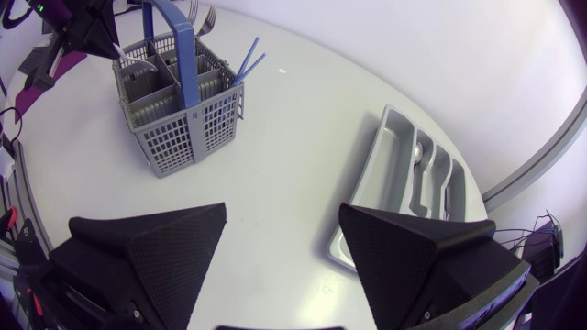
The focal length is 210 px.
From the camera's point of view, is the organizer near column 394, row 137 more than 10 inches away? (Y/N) Y
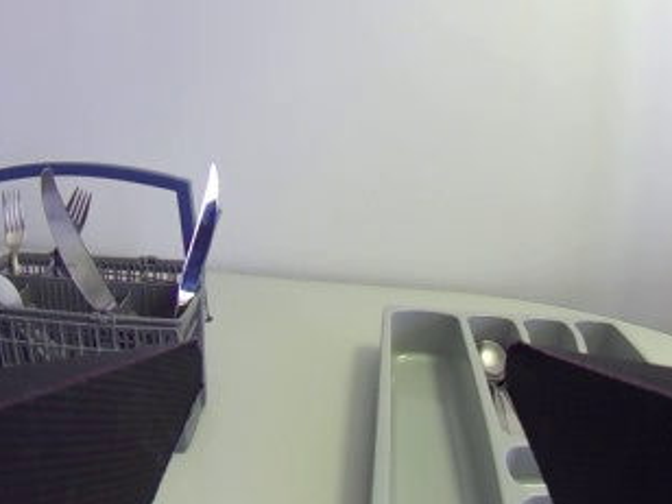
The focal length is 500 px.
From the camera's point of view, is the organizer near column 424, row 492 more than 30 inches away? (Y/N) N
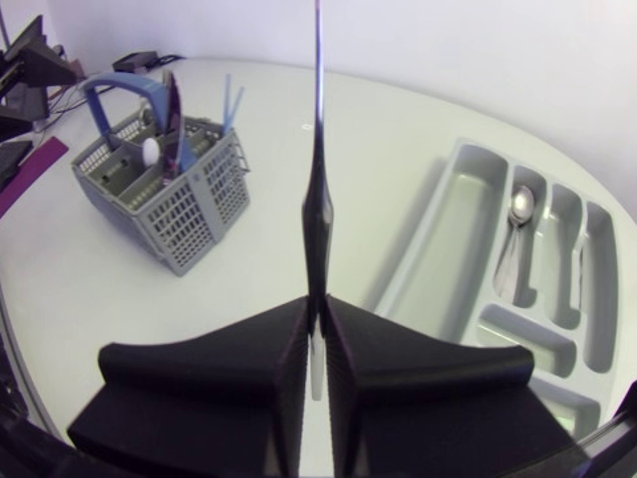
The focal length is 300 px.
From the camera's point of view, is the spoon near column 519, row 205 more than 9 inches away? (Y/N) Y
